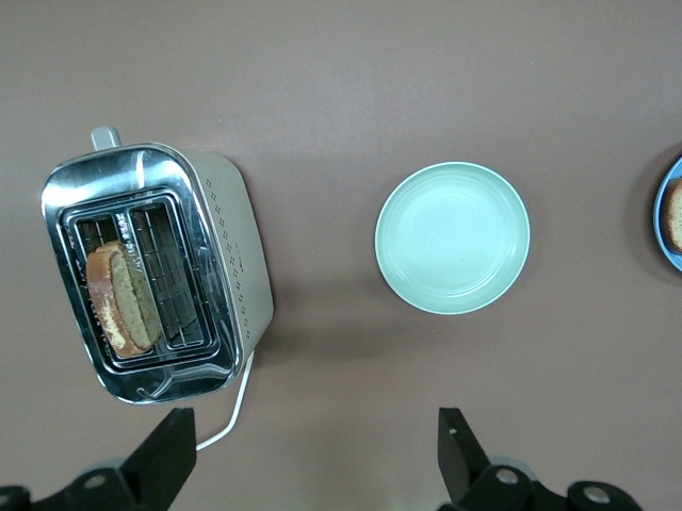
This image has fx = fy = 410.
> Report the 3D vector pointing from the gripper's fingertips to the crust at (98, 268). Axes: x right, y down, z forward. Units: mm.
(-198, -55, 184)
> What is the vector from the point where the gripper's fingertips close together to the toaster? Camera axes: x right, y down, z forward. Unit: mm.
(-141, -110, 207)
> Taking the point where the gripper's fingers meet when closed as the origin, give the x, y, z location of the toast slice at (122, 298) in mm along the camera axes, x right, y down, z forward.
(-183, -29, 193)
